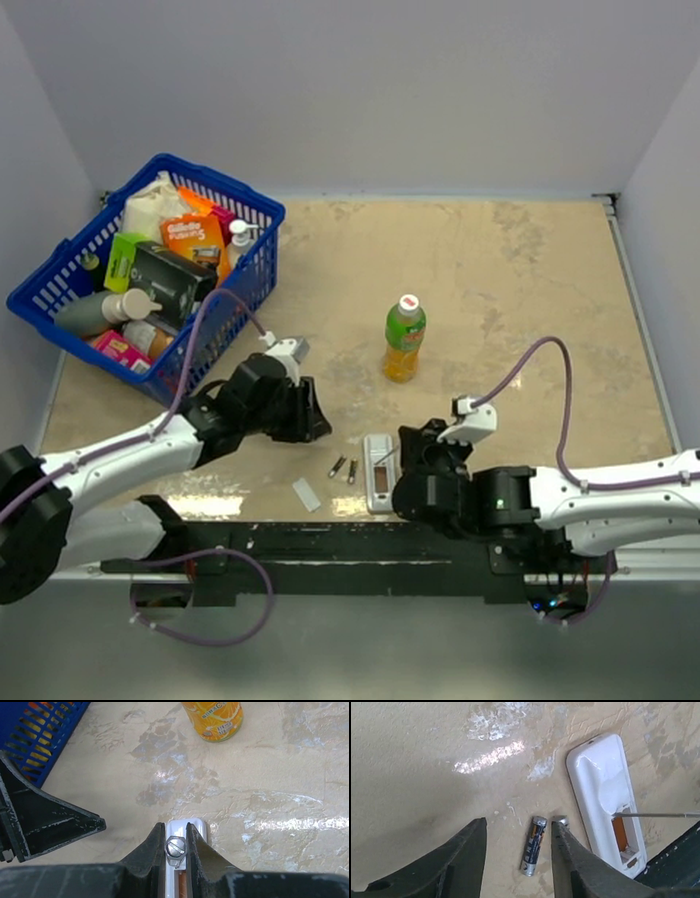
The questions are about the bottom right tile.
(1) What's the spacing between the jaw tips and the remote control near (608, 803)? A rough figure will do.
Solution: Estimated at 10 cm.
